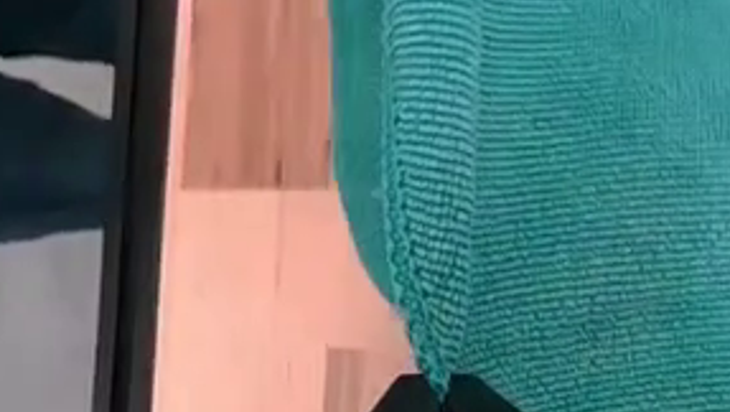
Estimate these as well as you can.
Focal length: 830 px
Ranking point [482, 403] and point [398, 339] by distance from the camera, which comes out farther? point [398, 339]
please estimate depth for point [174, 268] 8.5 in
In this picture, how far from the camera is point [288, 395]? 7.8 in
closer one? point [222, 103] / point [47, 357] point [222, 103]
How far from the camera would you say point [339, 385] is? 7.5 in
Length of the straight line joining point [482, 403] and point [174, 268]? 5.5 in
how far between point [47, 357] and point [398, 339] 46.6 in
